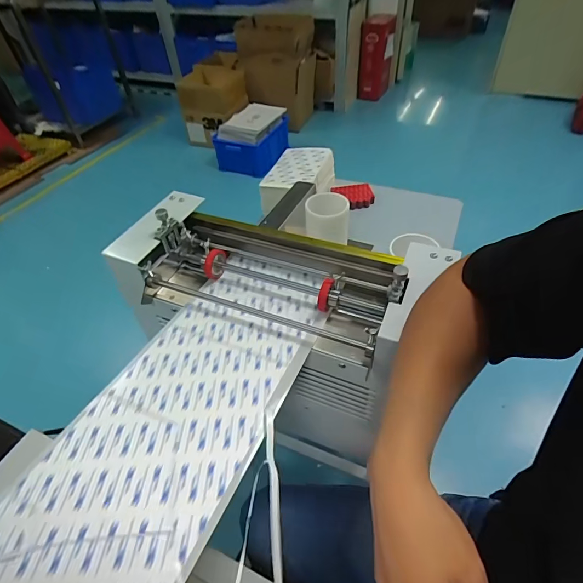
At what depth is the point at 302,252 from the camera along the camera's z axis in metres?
0.60

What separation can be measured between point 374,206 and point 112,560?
3.228ft

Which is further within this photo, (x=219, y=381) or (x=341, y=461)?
(x=341, y=461)

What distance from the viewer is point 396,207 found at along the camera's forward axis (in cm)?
110.7

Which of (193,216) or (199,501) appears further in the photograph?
(193,216)

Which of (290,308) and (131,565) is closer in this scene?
(131,565)

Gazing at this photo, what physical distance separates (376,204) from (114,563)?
0.99 meters

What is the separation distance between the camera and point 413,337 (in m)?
0.38

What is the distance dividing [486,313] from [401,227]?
0.85 metres

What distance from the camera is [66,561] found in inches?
13.00

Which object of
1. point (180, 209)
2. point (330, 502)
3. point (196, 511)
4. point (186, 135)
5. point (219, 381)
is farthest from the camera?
point (186, 135)

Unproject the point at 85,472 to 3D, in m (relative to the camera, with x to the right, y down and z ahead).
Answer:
(-0.213, 0.187, 0.391)

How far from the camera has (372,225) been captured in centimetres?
113.2

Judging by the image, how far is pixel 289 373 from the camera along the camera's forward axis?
0.48 metres

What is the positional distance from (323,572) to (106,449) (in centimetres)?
34.3

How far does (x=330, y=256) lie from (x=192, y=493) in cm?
36.5

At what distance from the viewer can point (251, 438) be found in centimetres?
41.4

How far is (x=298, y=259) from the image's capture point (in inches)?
23.77

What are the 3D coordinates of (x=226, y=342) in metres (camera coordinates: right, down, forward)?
(-0.090, 0.070, 0.524)

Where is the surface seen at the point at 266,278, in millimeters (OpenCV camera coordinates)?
(-40, -20, 593)

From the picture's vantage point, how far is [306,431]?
0.95m

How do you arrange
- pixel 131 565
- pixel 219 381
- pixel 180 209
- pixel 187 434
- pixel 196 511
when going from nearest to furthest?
pixel 131 565 < pixel 196 511 < pixel 187 434 < pixel 219 381 < pixel 180 209

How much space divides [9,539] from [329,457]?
2.610ft
